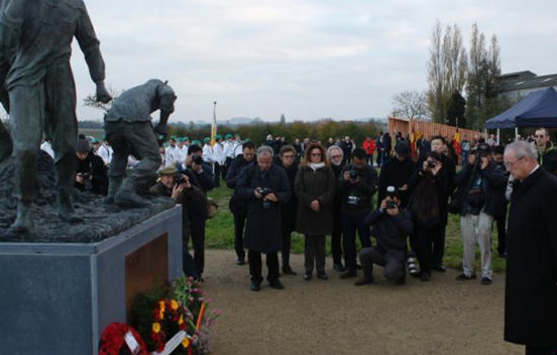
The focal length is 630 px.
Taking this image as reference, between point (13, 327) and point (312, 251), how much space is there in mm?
4861

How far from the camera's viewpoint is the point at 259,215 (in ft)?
25.4

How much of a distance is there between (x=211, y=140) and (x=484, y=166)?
1524cm

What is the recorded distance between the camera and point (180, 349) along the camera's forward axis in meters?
4.94

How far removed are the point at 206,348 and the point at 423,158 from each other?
4581 mm

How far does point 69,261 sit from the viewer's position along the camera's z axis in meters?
3.89

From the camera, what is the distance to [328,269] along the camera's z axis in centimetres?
895

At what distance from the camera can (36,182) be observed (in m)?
4.81

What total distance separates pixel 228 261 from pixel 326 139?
29.2 metres

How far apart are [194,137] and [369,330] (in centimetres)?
2805

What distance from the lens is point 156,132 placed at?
584cm

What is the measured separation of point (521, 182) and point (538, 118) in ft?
27.1

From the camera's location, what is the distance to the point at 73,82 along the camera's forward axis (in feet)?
15.4

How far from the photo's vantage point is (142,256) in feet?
16.2

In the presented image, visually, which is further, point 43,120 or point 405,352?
point 405,352

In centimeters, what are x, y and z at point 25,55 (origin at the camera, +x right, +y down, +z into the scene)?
(-174, -84, 437)

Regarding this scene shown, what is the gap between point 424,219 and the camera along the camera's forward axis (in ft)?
26.6

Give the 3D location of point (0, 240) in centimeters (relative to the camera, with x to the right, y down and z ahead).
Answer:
(-176, 40, 403)

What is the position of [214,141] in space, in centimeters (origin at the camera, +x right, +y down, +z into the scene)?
(-221, -123, 2189)

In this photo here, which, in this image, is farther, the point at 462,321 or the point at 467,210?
the point at 467,210

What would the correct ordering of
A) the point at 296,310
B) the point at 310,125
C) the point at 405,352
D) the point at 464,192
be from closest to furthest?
the point at 405,352 < the point at 296,310 < the point at 464,192 < the point at 310,125

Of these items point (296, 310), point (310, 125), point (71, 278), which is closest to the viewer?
point (71, 278)

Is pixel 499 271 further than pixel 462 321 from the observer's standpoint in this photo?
Yes
